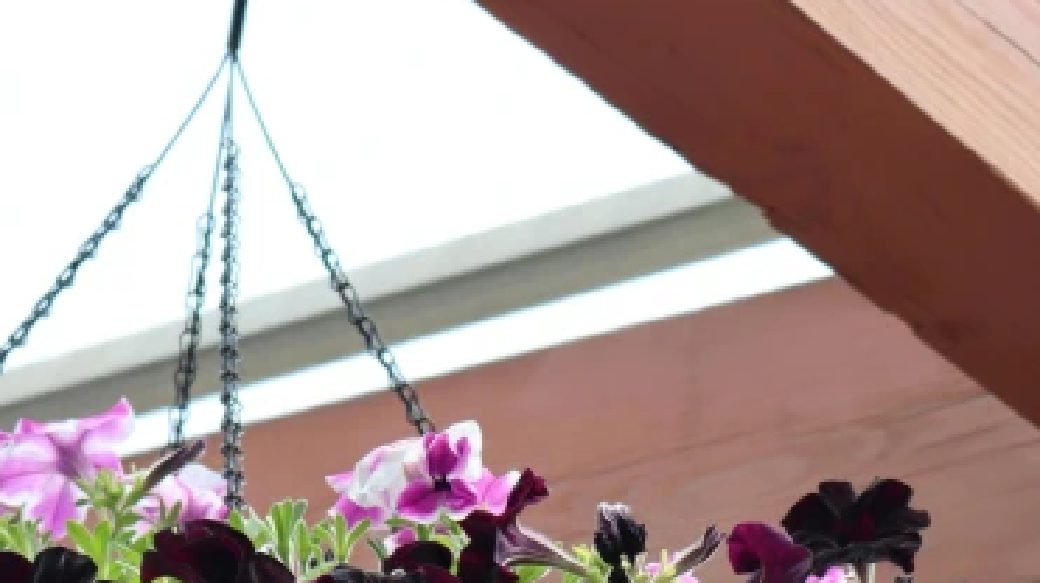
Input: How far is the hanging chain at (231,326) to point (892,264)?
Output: About 43 cm.
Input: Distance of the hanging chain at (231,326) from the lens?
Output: About 161 cm.
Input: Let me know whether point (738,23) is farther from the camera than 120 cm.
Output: Yes.
